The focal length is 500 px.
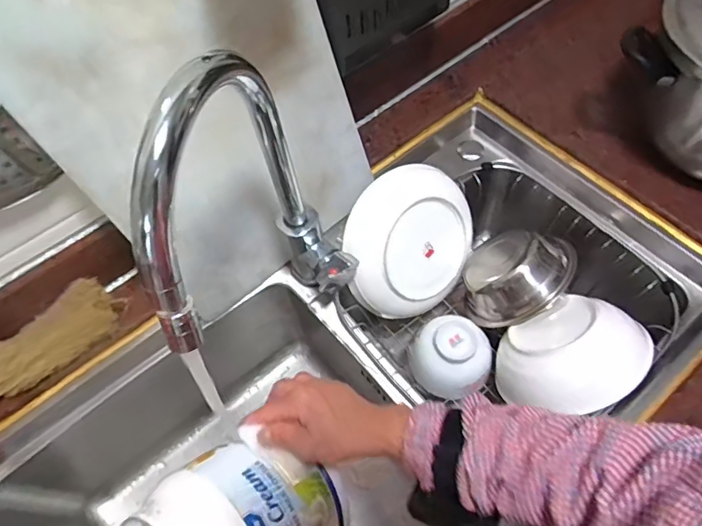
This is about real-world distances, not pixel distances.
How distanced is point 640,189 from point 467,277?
0.24m

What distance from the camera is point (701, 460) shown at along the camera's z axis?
0.27m

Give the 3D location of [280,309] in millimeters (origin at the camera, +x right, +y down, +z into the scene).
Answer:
(-98, 65, 699)

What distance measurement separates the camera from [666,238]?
0.59 meters

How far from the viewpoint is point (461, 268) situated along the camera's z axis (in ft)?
2.24

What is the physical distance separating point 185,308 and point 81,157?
0.634 ft

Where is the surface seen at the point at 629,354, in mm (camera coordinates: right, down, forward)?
(300, 98, 530)

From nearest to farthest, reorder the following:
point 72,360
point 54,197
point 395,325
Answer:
point 54,197 → point 72,360 → point 395,325

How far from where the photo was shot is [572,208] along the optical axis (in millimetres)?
651

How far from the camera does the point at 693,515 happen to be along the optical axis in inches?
10.08

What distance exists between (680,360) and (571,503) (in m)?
0.32

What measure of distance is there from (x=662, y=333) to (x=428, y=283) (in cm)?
27.4

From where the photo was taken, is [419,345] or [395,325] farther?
[395,325]

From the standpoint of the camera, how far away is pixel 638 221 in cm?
61.2

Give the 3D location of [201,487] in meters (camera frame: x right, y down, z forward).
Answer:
(-0.118, 0.177, 0.395)

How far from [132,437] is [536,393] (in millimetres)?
593

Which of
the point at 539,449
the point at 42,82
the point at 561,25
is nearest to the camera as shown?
the point at 539,449

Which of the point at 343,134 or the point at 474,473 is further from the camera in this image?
the point at 343,134

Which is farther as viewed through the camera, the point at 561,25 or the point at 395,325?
the point at 561,25

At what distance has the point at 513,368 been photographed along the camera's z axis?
57.4 centimetres

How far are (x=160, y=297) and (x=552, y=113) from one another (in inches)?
24.10

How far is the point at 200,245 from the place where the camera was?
57.7 centimetres

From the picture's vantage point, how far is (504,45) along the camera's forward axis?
77.1cm
